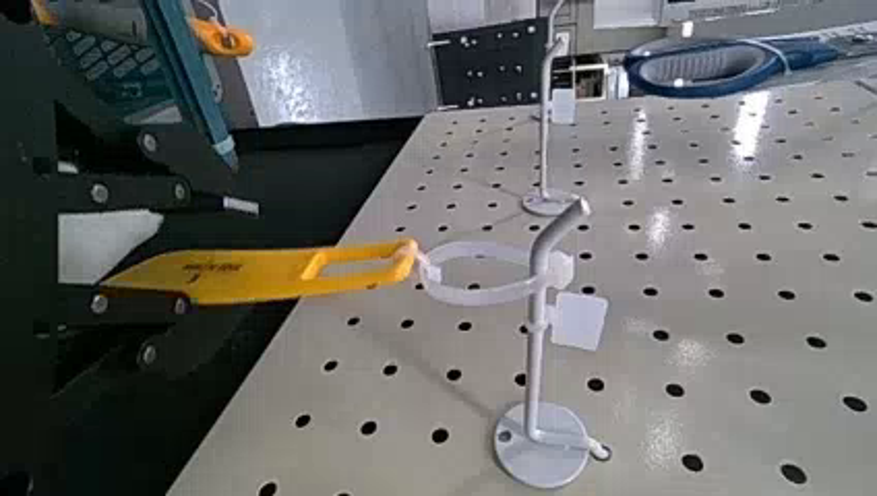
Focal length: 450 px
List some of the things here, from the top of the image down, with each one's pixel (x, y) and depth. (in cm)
orange plastic handle: [218, 40]; 30.8 cm
blue cable coil: [675, 69]; 22.2 cm
white metal hook stand: [547, 201]; 29.5 cm
orange plastic handle: [404, 251]; 11.6 cm
white metal hook stand: [536, 443]; 15.7 cm

